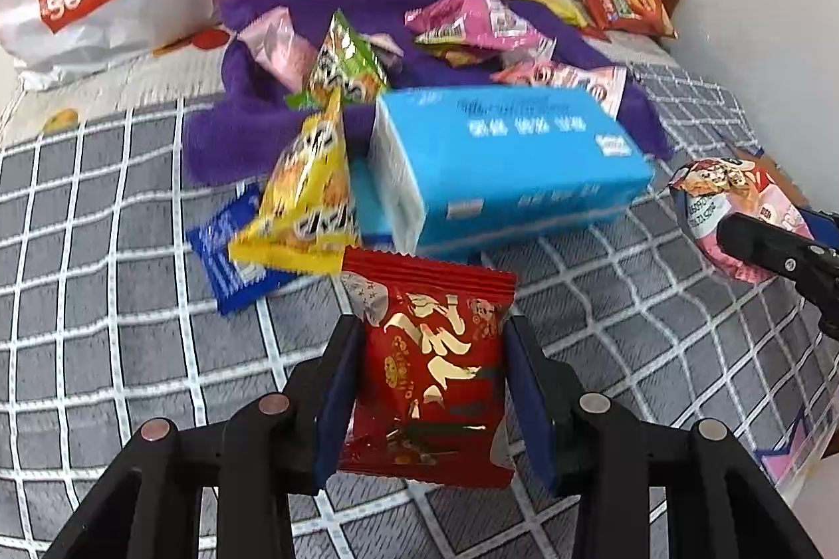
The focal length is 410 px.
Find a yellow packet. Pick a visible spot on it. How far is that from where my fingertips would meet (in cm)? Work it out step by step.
Where the fingertips would meet: at (432, 329), depth: about 13.1 cm
Yellow packet: at (304, 224), depth: about 18.0 cm
Ahead = object depth - fingertip depth = 18.0 - 13.1 = 4.9 cm
Right of the fingertips: about -5.8 cm
Down from the fingertips: about -3.4 cm
Distance = sqrt(ahead^2 + right^2 + down^2) = sqrt(4.9^2 + (-5.8)^2 + (-3.4)^2) = 8.3 cm
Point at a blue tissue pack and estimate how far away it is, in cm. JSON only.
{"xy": [485, 167], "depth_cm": 19.8}
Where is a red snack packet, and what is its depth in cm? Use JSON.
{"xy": [430, 407], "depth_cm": 9.4}
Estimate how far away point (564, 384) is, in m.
0.08
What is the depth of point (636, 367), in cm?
20.1
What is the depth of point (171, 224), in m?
0.21
